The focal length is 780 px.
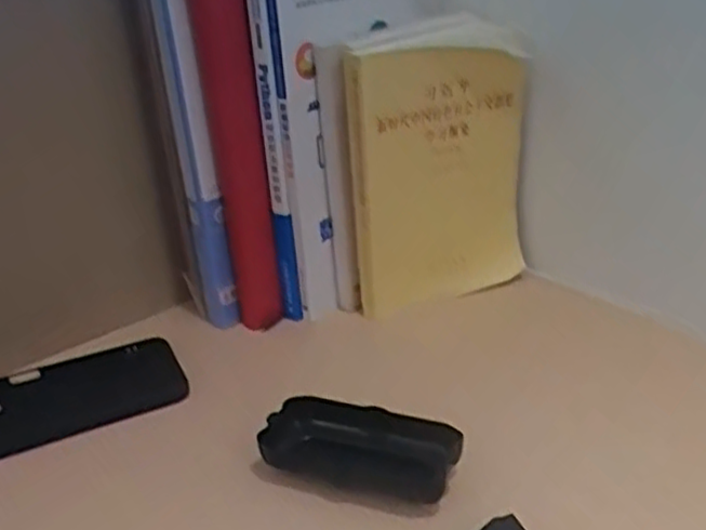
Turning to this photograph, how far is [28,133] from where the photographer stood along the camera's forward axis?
424 millimetres

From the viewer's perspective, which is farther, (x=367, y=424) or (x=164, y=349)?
(x=164, y=349)

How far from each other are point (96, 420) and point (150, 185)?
0.19 meters

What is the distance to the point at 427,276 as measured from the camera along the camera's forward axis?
608 mm

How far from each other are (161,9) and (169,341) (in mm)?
233

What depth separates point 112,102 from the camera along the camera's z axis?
536 mm

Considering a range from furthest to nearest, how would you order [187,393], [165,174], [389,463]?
[165,174] > [187,393] > [389,463]

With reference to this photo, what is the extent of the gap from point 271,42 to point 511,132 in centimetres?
19.5

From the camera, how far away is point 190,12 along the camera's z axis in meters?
0.52

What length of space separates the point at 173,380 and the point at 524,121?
0.32 meters

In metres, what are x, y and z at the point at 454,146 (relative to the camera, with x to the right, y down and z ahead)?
(0.076, -0.088, 0.576)

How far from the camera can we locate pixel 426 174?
575 mm

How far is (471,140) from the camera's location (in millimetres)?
582

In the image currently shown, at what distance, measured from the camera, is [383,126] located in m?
0.54

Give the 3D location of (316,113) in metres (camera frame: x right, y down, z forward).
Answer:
(-0.026, -0.108, 0.553)

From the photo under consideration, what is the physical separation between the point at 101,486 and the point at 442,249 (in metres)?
0.30

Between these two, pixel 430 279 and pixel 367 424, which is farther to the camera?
pixel 430 279

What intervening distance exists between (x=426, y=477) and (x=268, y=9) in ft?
1.03

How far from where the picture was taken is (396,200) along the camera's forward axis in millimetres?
569

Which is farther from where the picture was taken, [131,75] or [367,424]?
[131,75]

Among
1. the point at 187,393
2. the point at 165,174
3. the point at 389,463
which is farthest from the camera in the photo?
the point at 165,174

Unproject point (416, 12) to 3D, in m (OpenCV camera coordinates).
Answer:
(0.049, -0.195, 0.601)

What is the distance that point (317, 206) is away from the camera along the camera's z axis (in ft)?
1.89
